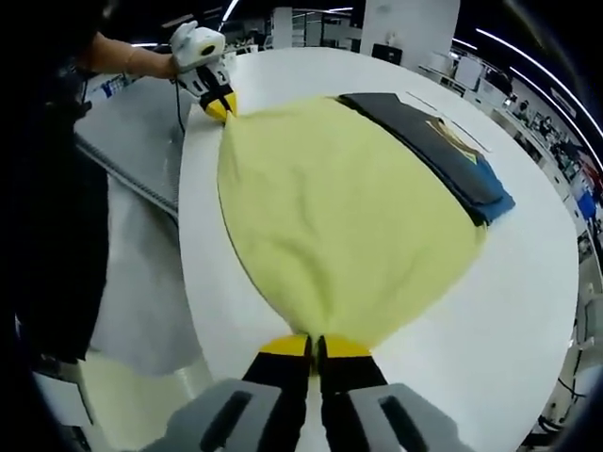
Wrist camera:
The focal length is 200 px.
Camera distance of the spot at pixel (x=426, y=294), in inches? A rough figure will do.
Somewhere near 5 inches.
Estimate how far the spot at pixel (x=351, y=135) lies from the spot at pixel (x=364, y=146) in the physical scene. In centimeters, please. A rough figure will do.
~3 centimeters
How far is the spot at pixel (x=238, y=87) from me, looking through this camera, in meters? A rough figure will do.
That's 0.37 meters.
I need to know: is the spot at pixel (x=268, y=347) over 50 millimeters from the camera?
Yes.
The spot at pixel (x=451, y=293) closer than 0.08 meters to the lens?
No.
